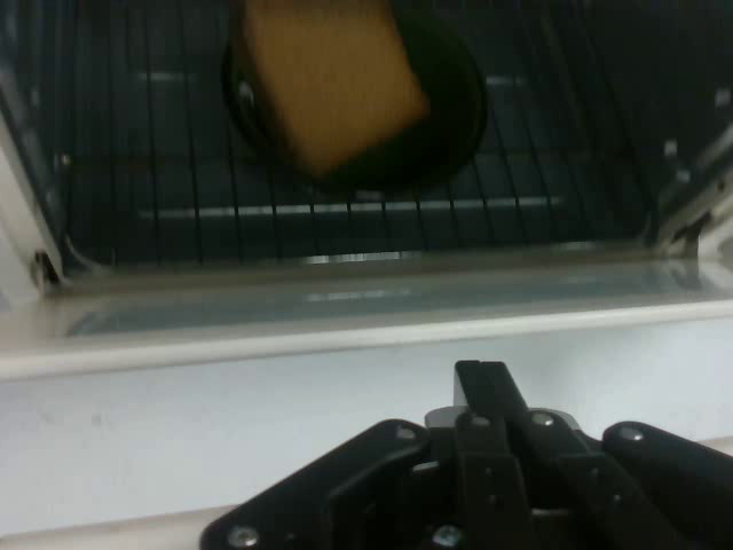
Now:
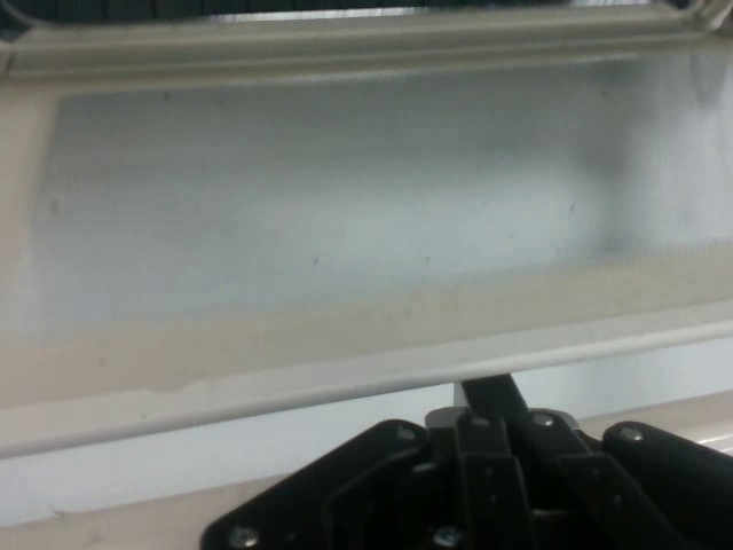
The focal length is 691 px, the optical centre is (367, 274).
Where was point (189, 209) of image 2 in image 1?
[219, 413]
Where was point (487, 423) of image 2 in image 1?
on the gripper
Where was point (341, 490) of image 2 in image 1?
on the gripper
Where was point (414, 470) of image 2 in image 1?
moved
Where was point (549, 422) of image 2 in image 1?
on the gripper
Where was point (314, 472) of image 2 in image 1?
on the gripper
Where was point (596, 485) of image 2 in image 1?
on the gripper
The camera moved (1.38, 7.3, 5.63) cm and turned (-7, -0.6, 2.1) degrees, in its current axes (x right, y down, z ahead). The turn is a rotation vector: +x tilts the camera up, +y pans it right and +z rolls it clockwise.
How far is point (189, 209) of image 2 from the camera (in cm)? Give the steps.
Same point in image 1: (219, 413)
Lens distortion: small
Without the rotation = (219, 413) rotated by (7, 0.6, -2.1) degrees = (233, 332)
Parallax in y = 332 - 209 = 123 px
Pixels from centre = 332 - 274 = 58 px
Depth = (focal length * move down - pixels from centre * move ahead) / parallax = (691 * 7.3 - 58 * 5.63) / 123 = (5044.3 - 326.54) / 123 = 4717.76 / 123 = 38.4 cm
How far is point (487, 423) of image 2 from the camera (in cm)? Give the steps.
Same point in image 1: it moves with the camera, so can't triangulate
Depth by eye: about 13.6 cm
